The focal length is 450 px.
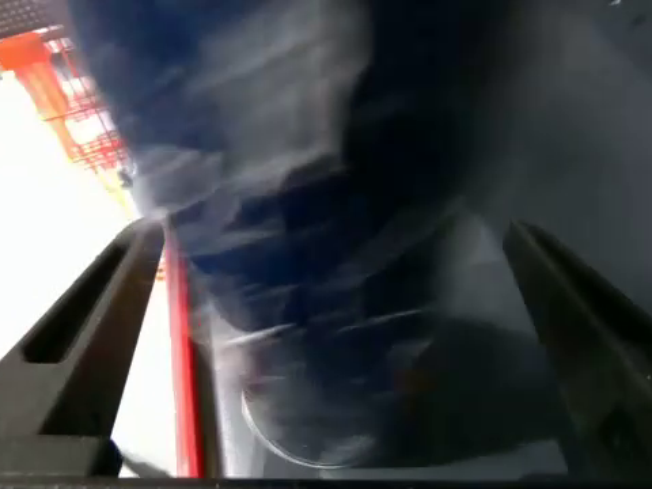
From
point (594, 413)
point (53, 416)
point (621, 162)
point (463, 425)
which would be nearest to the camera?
point (53, 416)

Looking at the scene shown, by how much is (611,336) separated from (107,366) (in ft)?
0.314

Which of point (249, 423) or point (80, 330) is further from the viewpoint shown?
point (249, 423)

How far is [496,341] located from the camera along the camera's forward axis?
0.636ft

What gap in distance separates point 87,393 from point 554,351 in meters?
0.097

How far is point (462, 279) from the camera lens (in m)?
0.212

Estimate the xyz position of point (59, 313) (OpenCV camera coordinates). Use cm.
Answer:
(-5.1, 1.3, 8.3)

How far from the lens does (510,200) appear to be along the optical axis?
23.4 cm

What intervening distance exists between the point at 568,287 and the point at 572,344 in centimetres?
1.2

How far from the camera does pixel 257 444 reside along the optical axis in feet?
0.564

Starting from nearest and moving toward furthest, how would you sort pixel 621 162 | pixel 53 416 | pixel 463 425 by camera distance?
pixel 53 416 → pixel 463 425 → pixel 621 162

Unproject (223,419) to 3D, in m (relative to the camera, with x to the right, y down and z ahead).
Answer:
(-0.041, 0.070, 0.178)

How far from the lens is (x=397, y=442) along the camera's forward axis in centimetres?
17.3

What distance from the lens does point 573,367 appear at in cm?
9.4

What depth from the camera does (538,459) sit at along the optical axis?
0.167 metres

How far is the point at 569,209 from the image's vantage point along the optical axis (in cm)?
22.9

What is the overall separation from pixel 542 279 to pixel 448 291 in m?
0.104

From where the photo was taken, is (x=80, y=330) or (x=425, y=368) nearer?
(x=80, y=330)

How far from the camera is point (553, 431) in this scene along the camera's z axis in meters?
0.172

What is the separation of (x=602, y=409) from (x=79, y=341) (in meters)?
0.097

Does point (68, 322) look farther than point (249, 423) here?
No

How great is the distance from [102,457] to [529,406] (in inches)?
6.50

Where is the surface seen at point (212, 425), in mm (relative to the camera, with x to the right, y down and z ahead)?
(-46, 73, 177)
